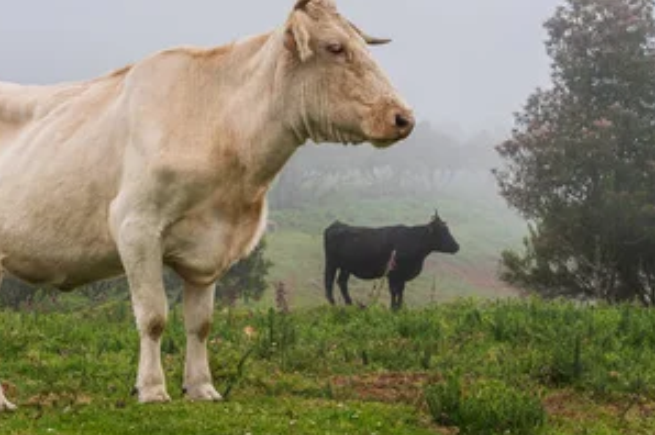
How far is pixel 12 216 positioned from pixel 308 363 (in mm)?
4841

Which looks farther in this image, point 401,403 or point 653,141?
point 653,141

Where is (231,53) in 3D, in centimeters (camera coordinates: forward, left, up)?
(814, 75, 129)

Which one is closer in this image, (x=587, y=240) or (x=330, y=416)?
(x=330, y=416)

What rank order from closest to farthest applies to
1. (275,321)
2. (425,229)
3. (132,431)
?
(132,431)
(275,321)
(425,229)

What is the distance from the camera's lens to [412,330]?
14702 mm

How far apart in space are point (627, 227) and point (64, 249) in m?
23.0

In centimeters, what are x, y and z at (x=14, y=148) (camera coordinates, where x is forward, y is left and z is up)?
(821, 251, 55)

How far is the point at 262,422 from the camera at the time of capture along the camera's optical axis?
7683 millimetres

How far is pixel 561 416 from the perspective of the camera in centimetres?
986

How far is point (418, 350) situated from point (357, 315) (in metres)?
4.33

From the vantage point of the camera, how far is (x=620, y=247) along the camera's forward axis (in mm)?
29361

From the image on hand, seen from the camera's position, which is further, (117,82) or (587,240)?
(587,240)

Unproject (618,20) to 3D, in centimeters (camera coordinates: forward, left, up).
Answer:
(2963, -818, 555)

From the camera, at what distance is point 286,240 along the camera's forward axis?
58776mm

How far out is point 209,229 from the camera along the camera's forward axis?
7.67 m

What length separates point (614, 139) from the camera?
2903 centimetres

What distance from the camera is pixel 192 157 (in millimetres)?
7510

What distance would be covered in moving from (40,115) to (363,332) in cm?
719

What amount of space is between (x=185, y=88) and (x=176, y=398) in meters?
2.51

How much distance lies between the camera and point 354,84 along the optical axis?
7.53 m

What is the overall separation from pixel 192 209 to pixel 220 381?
2.96 metres

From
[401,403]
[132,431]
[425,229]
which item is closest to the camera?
[132,431]
